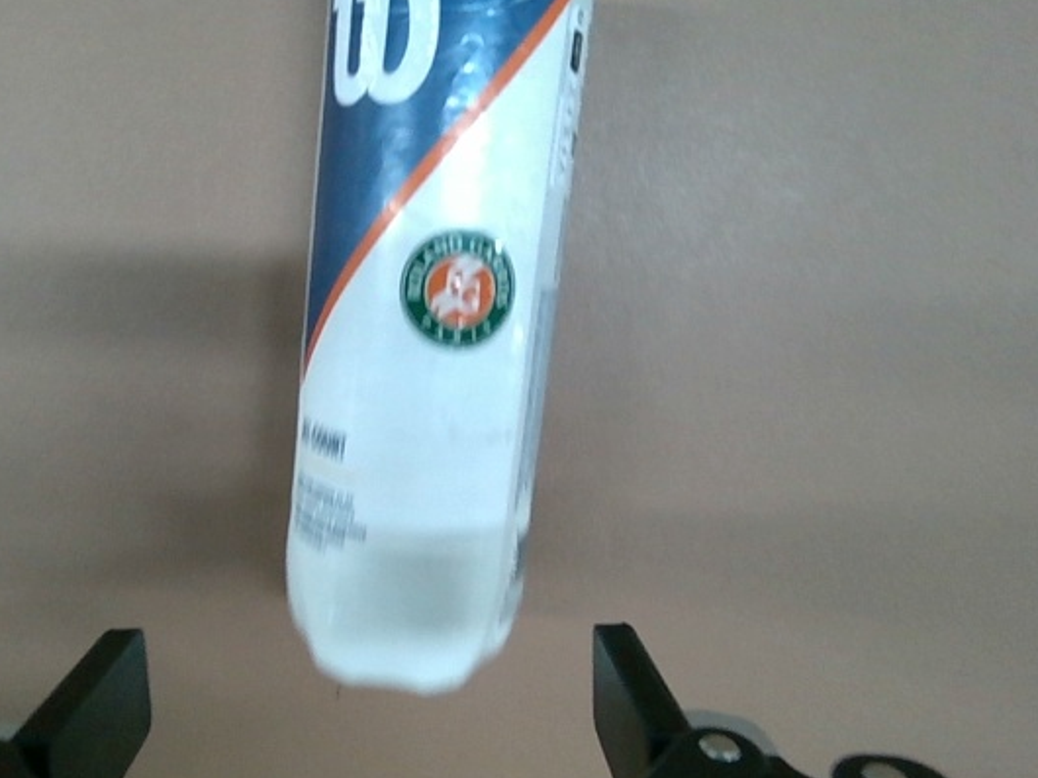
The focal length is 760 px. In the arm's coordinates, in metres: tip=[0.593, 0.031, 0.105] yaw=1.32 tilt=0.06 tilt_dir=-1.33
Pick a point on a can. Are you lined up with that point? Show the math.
Can: at (437, 285)
Where the gripper would land: (388, 561)
Error right in the picture ≈ 0.014 m
Error up in the picture ≈ 0.075 m
Picture right, in the arm's axes = (cos(yaw), sin(yaw)) = (cos(1.32), sin(1.32)) = (0.248, 0.969)
Picture up, in the arm's axes = (-sin(yaw), cos(yaw)) = (-0.969, 0.248)
Move = error right * picture right + error up * picture up = 0.014 * (0.248, 0.969) + 0.075 * (-0.969, 0.248) = (-0.069, 0.032) m
New position = tip + move = (0.593, 0.031) + (-0.069, 0.032) = (0.524, 0.063) m
Distance to move = sqrt((-0.069)^2 + 0.032^2) = 0.076 m
Lined up (within 0.02 m)? 0.076 >= 0.02, so no
